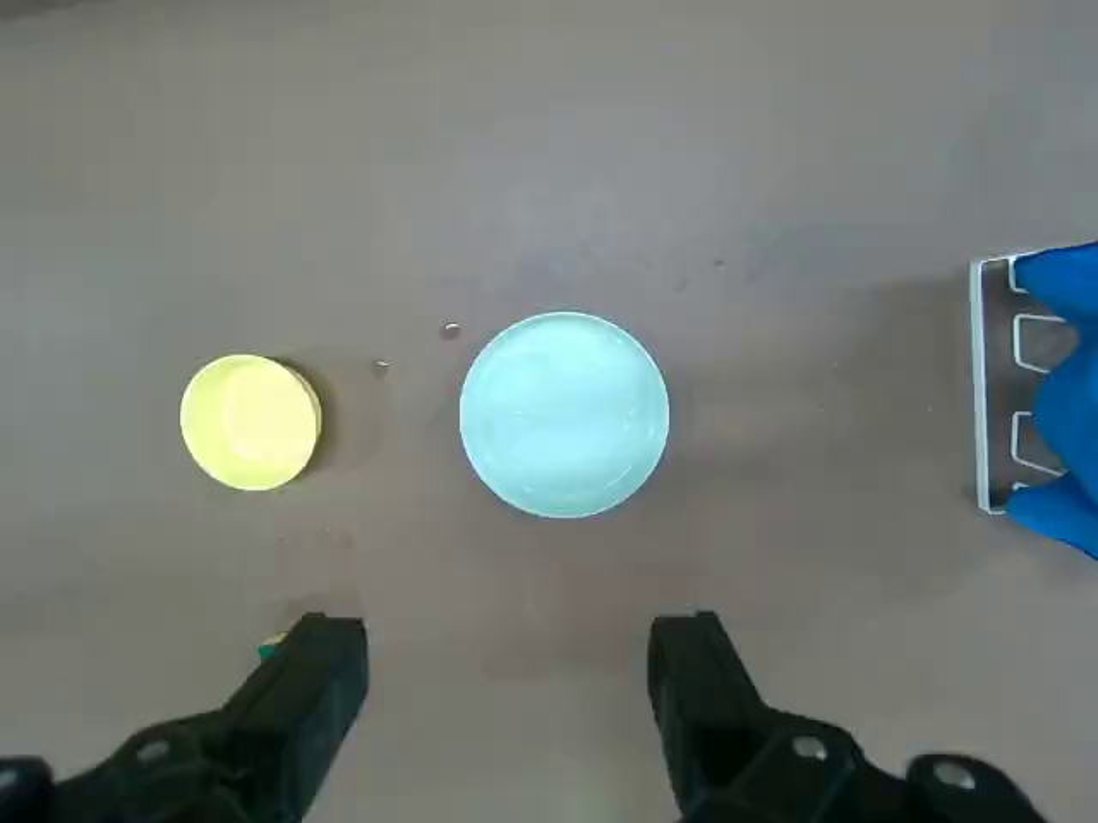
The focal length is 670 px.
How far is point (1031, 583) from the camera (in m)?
0.61
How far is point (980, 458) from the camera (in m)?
0.59
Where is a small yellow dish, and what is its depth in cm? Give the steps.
Pixel: (249, 412)
Endpoints: (250, 355), (250, 489)
Apparent size = 489 - 355 = 134 px
Actual size ≈ 11.8 cm
Distance = focal length · actual size / apparent size = 670 · 11.8 / 134 = 59.0 cm
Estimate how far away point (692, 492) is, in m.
0.61
